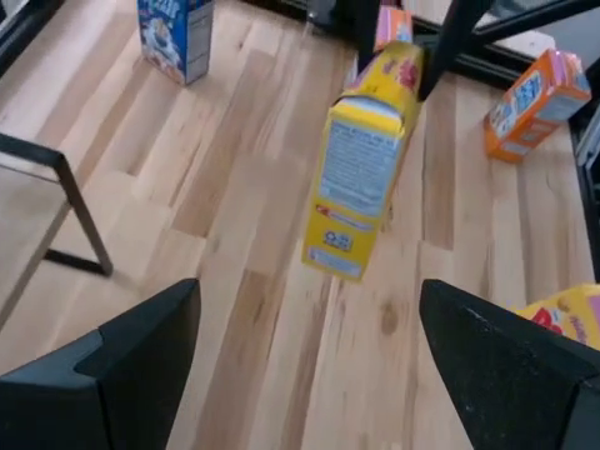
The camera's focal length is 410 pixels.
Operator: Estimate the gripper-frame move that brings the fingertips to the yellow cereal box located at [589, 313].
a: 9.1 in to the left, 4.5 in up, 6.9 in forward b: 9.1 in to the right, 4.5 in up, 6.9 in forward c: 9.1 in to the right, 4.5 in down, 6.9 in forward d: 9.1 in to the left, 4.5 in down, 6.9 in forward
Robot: c
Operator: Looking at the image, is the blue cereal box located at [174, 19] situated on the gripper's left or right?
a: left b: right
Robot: a
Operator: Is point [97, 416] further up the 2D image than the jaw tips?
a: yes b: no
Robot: b
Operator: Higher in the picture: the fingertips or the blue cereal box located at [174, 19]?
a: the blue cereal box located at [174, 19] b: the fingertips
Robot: a
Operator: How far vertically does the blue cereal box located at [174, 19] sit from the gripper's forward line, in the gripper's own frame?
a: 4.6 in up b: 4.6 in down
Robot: a
